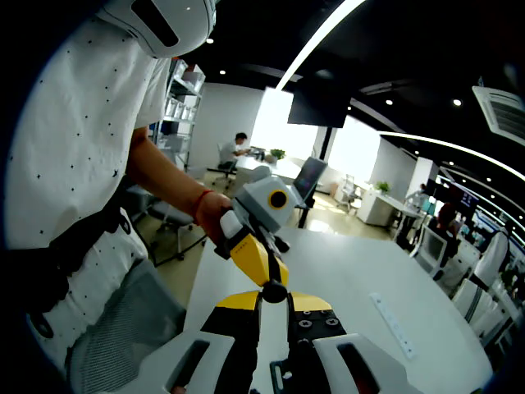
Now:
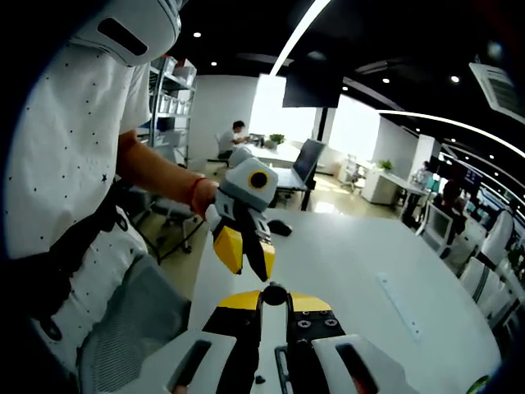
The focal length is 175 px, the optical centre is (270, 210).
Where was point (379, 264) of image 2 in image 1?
[373, 284]
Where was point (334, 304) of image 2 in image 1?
hidden
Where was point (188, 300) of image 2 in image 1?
[183, 308]
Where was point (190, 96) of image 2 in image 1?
[196, 102]
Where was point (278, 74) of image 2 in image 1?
[284, 89]
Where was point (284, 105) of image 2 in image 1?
[289, 121]
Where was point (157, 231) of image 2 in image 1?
[152, 235]
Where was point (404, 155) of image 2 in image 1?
[402, 177]
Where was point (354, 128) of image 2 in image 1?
[354, 148]
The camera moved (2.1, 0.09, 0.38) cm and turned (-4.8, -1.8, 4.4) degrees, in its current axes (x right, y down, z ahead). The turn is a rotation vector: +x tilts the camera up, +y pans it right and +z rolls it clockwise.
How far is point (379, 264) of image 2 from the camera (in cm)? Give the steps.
Same point in image 1: (373, 284)
Lens distortion: too large to triangulate
Depth ≈ 56.3 cm
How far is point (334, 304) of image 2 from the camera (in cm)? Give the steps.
Same point in image 1: hidden, so can't triangulate
Depth ≈ 39.7 cm
